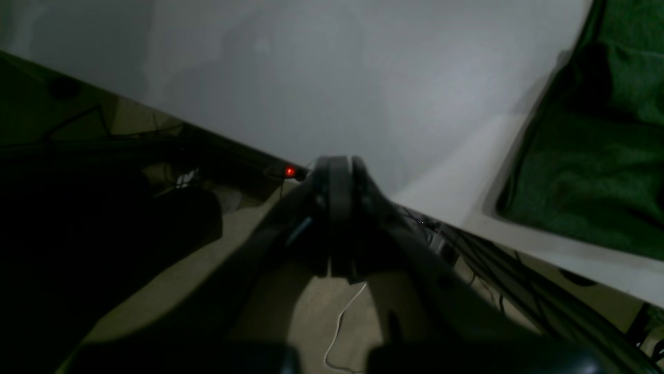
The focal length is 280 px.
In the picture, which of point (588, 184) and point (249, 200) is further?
point (249, 200)

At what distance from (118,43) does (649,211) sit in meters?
0.364

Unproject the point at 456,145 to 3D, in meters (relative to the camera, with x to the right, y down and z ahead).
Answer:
(0.079, -0.029, 0.185)

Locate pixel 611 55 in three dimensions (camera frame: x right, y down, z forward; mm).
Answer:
(167, -81, 167)

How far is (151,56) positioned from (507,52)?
0.717 ft

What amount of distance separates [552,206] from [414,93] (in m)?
0.119

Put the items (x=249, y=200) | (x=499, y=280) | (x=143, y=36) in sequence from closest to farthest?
(x=143, y=36) → (x=499, y=280) → (x=249, y=200)

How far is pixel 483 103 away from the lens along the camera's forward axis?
179mm

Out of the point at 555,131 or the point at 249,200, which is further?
the point at 249,200

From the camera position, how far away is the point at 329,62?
17.6 cm

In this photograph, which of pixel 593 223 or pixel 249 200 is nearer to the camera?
pixel 593 223

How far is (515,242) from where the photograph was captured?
20.1 cm

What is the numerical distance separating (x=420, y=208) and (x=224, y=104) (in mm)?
145

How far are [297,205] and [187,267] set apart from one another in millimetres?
1047

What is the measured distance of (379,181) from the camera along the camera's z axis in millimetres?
190

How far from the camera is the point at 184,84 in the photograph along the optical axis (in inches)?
6.85

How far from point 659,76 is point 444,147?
14.2 cm

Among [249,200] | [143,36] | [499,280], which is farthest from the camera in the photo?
[249,200]

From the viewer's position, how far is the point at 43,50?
16.6 cm

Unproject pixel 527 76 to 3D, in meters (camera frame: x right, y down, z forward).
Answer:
(0.119, -0.071, 0.175)

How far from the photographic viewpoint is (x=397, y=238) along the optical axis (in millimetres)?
76

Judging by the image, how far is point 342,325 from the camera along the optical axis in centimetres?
107.5

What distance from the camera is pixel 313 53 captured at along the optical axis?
0.575 feet
